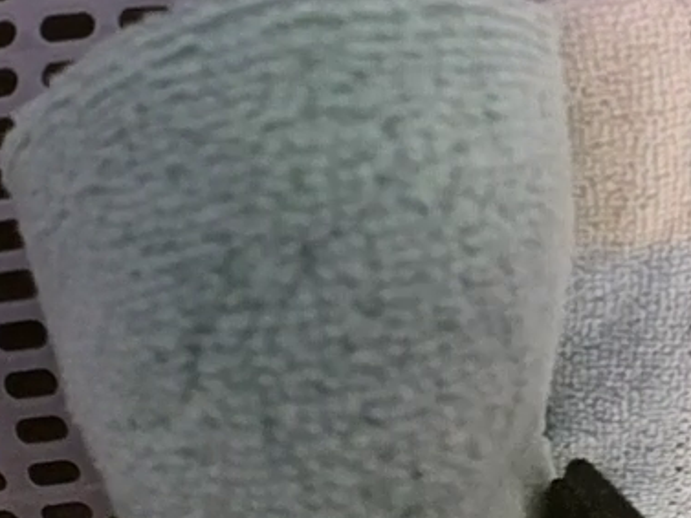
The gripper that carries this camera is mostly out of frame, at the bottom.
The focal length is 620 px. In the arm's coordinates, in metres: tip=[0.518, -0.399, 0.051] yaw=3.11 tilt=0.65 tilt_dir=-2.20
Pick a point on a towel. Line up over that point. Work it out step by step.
Towel: at (294, 198)
Going straight down, the gripper lands at: (379, 495)
Offset right in the picture: about -0.024 m
Offset up in the picture: about 0.047 m
Picture right, in the arm's axes = (cos(yaw), sin(yaw)) = (cos(3.11), sin(3.11)) = (-1.000, 0.032)
Picture up, in the arm's axes = (-sin(yaw), cos(yaw)) = (-0.032, -1.000)
Move = offset right * picture right + offset up * picture up = -0.024 * (-1.000, 0.032) + 0.047 * (-0.032, -1.000) = (0.022, -0.048) m
Target = tip + move = (0.518, -0.399) + (0.022, -0.048) = (0.540, -0.447) m
Distance to move = sqrt(0.022^2 + (-0.048)^2) = 0.053 m
Lined up to begin with (within 0.02 m)? 0.053 >= 0.02, so no
